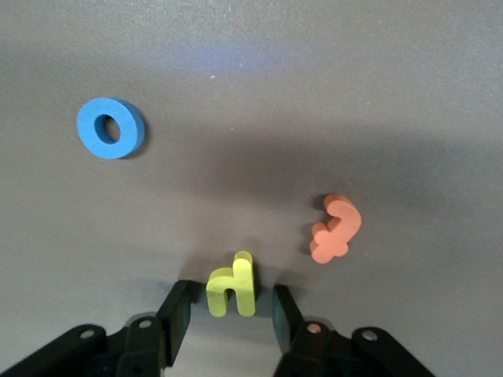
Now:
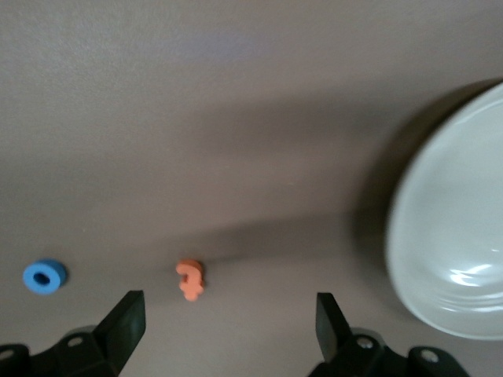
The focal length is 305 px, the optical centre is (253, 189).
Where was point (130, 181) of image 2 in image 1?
[337, 22]
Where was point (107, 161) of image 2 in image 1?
out of view
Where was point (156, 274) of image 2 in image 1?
[282, 201]
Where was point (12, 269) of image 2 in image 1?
[64, 96]
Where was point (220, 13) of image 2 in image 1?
out of view
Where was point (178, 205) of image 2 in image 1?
[387, 101]
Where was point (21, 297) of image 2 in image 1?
[55, 150]
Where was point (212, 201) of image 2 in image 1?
[443, 117]
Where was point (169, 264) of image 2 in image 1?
[311, 193]
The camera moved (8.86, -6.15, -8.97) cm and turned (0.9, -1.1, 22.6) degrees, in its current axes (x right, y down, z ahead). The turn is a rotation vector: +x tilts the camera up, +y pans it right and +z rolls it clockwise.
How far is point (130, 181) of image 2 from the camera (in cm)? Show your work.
Match in image 1: (337, 22)
Lens distortion: small
Corrected for the turn = (337, 22) rotated by (-0.9, 1.1, -22.6) degrees = (273, 7)
Shift in y = 7 − 181 = -174 px
Pixels from centre = 7 − 189 = -182 px
Depth = (focal length × move down − pixels from centre × move ahead) / shift = (305 × (-6.15) − (-182) × (-8.97)) / (-174) = (-1875.75 − 1632.54) / (-174) = -3508.29 / (-174) = 20.2 cm
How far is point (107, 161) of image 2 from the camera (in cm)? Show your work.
Match in image 1: out of view, so can't triangulate
Estimated depth ≈ 19.5 cm
